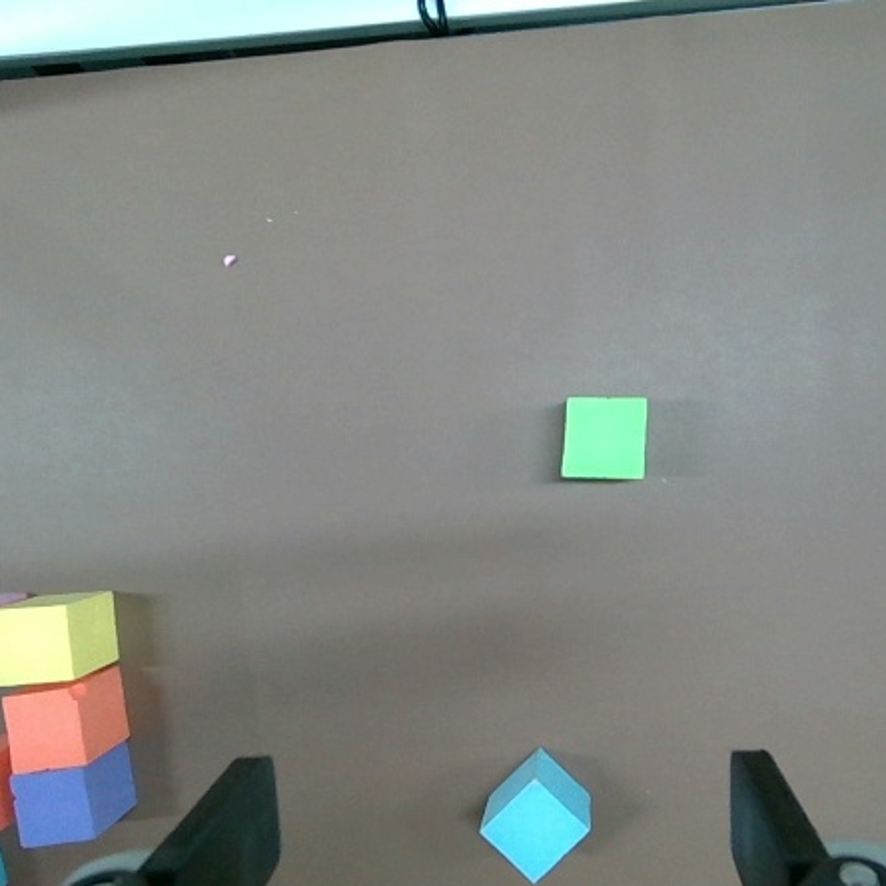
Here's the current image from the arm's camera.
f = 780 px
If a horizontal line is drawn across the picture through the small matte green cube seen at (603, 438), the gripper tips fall below it.
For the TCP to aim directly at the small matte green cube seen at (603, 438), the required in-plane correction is 48 mm right and 45 mm up.
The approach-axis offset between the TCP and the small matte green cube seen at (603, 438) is 404 mm.
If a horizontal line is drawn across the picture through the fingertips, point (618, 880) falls below it.
